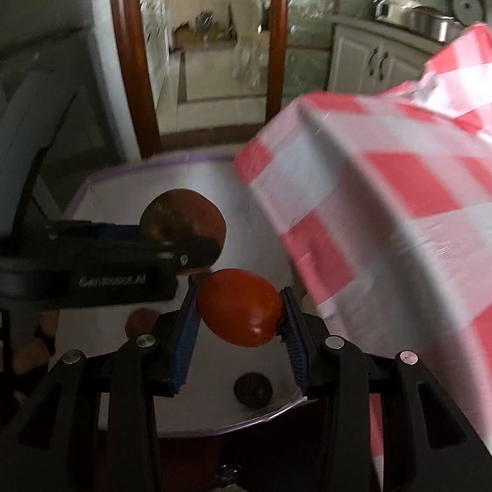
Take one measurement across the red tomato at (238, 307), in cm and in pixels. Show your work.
Actual span ~ 3.4 cm
Edge pixels: (230, 344), (247, 271)
Apparent span = sqrt((247 - 230)**2 + (344 - 271)**2) = 75 px
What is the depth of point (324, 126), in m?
0.17
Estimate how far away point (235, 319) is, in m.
0.10
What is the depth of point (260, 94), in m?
1.98
